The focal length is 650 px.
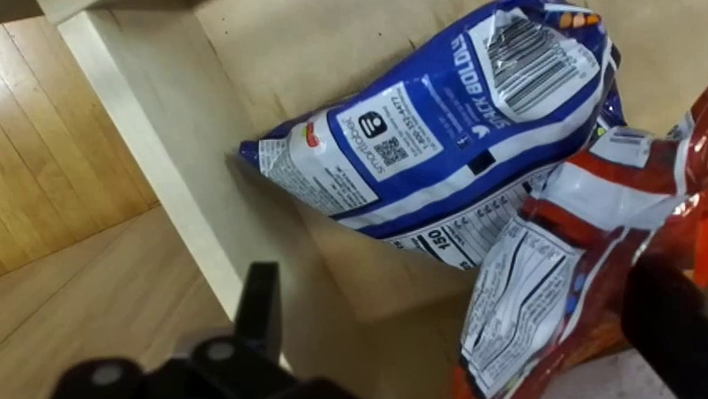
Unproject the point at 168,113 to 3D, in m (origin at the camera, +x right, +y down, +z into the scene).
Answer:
(-0.071, -0.033, 0.246)

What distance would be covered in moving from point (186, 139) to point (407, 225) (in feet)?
0.310

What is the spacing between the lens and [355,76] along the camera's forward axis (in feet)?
0.982

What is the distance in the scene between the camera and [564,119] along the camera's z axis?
0.740 feet

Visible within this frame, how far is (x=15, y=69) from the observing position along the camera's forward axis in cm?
107.0

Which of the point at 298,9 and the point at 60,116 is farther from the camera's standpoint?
the point at 60,116

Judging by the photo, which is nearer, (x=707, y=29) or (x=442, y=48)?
(x=442, y=48)

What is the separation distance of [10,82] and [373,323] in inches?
38.70

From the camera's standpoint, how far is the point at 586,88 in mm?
221

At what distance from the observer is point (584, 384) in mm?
199

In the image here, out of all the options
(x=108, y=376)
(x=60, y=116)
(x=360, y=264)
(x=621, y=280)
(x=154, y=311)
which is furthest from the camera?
(x=60, y=116)

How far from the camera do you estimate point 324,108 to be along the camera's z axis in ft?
0.853

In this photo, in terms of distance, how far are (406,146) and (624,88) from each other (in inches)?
4.47

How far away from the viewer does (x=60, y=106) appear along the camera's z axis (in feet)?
3.536

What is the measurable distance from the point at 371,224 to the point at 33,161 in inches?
40.49

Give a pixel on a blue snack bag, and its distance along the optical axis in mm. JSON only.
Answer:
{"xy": [441, 122], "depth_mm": 232}

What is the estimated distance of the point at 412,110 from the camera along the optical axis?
233mm

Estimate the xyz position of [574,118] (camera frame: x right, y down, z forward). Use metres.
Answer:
(0.075, -0.028, 0.225)
